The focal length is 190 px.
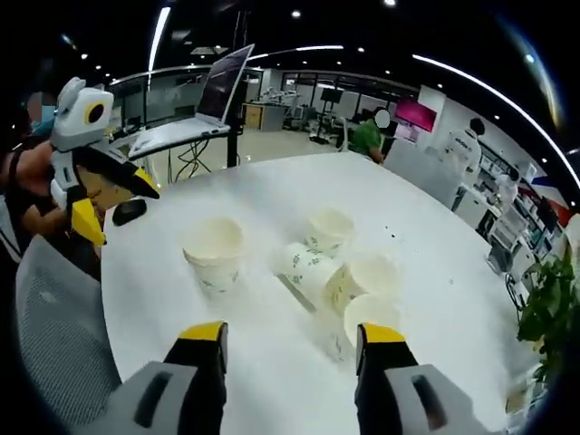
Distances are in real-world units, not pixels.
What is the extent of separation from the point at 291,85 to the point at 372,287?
6.456m

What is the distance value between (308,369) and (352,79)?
19.081 ft

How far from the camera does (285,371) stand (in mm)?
184

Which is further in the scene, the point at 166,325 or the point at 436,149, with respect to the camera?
the point at 436,149

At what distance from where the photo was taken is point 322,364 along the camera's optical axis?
0.639ft

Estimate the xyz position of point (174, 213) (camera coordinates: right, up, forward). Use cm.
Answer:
(-26.7, 3.8, 37.3)

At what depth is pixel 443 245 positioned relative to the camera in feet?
1.488

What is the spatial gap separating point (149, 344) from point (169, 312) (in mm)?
61

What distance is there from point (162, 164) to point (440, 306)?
3.087m

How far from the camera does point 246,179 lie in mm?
536

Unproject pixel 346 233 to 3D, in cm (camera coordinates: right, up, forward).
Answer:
(8.2, -0.5, 27.4)

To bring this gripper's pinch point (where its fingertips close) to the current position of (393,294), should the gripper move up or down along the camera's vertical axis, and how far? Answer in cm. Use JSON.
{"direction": "down", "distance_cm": 2.2}

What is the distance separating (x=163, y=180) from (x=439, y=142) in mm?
4481

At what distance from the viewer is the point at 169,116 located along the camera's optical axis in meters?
3.809

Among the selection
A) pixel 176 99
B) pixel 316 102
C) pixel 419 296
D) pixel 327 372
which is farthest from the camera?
pixel 316 102

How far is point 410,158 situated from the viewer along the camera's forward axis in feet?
2.699

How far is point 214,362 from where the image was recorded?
6.7cm

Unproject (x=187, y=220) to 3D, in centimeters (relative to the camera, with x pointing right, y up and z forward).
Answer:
(-22.3, 2.0, 36.2)

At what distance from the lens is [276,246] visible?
1.141 feet

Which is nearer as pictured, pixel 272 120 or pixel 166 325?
pixel 166 325

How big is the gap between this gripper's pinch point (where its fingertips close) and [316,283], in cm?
10.5

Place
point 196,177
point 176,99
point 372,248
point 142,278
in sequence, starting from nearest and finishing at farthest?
point 142,278, point 372,248, point 196,177, point 176,99

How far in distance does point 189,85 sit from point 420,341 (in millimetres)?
6101

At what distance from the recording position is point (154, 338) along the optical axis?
173 mm

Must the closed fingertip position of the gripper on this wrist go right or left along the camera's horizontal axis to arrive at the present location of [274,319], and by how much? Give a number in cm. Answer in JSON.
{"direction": "left", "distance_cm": 3.5}

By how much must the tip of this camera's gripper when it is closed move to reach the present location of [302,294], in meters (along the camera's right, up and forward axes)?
(0.005, -0.042, 0.150)
